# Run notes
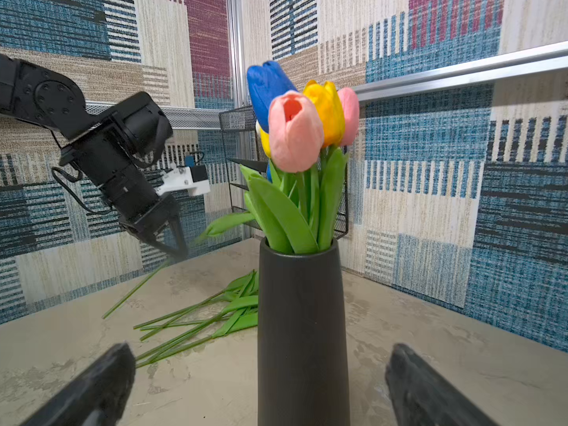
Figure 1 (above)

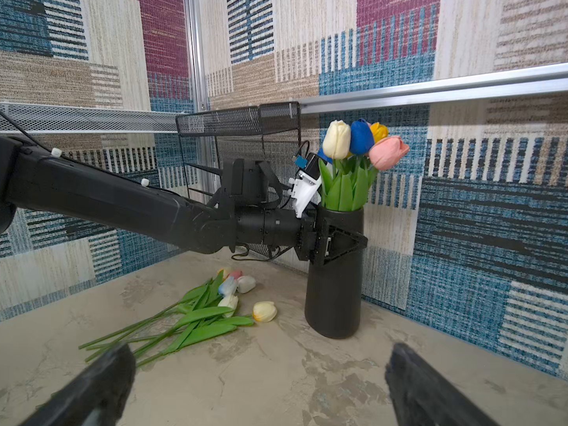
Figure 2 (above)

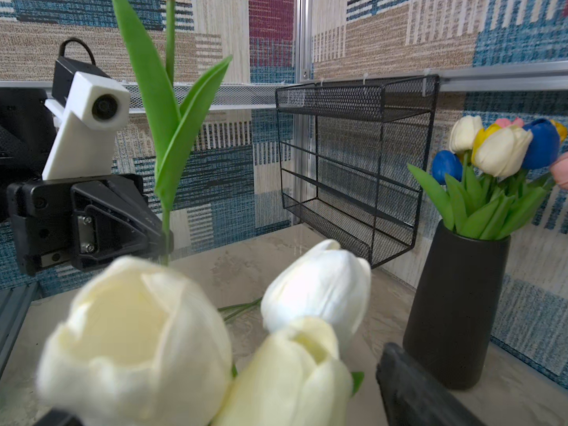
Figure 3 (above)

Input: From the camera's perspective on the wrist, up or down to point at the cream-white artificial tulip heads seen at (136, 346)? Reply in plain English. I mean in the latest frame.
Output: Going by the hand-eye camera, the hand must shift toward the cream-white artificial tulip heads seen at (136, 346) up.
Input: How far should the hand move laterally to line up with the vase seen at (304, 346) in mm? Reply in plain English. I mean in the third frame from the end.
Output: The side offset from the fingertips to the vase seen at (304, 346) works out to 38 mm right.
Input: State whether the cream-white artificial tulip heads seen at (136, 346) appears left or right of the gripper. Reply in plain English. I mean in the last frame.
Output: The lateral correction needed for the cream-white artificial tulip heads seen at (136, 346) is to the left.
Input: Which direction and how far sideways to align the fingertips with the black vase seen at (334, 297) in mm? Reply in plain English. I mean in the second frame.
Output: I need to move sideways to line up with the black vase seen at (334, 297), and the move is 128 mm right.
